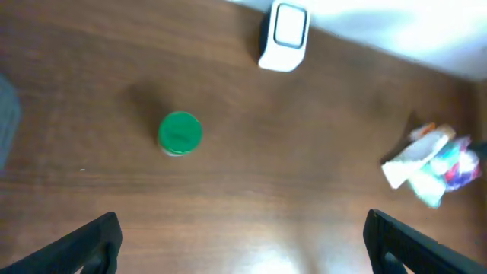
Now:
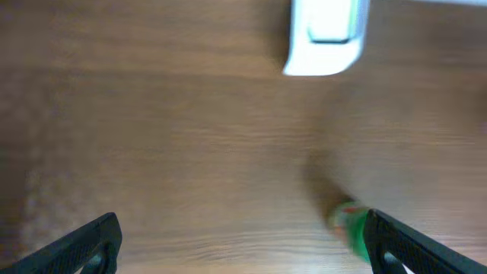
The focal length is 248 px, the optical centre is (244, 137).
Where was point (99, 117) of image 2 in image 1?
[117, 76]
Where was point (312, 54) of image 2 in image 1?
[278, 52]
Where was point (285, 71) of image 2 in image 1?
[259, 63]
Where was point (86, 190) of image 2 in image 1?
[101, 132]
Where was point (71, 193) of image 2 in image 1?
[88, 133]
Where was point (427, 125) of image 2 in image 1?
[343, 113]
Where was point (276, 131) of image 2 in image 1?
[250, 104]
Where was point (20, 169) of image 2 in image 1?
[42, 108]
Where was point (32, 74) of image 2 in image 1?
[62, 34]
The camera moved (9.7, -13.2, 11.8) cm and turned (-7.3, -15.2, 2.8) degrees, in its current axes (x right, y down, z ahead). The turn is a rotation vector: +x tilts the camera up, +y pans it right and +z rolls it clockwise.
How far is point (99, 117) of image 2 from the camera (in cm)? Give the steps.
In image 1: (117, 76)
Lens distortion: small
Corrected for the turn = (117, 76) rotated by (7.3, 15.2, -2.8) degrees = (185, 53)
Parallax in x = 185 − 99 = 86 px
Pixels from centre = 185 − 244 = -59 px
Depth = (focal length × move right − pixels from centre × move ahead) / parallax = (248 × 9.7 − (-59) × 11.8) / 86 = (2405.6 − (-696.2)) / 86 = 3101.8 / 86 = 36.1 cm
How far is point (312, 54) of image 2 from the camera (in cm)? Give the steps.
In image 1: (278, 52)
Lens distortion: small
Corrected for the turn = (278, 52) rotated by (7.3, 15.2, -2.8) degrees = (348, 3)
Parallax in y = 3 − 54 = -51 px
Pixels from centre = 3 − 137 = -134 px
Depth = (focal length × move down − pixels from centre × move ahead) / parallax = (248 × (-13.2) − (-134) × 11.8) / (-51) = (-3273.6 − (-1581.2)) / (-51) = -1692.4 / (-51) = 33.2 cm
